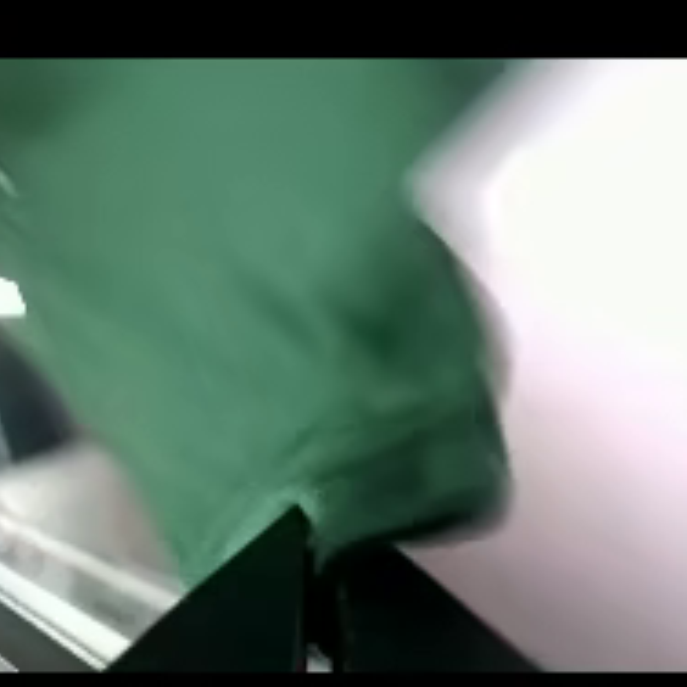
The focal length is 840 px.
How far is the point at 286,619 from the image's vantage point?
4.61 inches

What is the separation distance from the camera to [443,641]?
0.340ft

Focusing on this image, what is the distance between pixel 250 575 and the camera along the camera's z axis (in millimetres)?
124

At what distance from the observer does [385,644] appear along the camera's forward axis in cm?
10.3

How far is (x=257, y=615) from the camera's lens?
11.0 centimetres

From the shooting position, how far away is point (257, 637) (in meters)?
0.104

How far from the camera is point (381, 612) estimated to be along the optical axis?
0.112 m

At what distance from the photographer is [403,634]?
0.105 metres
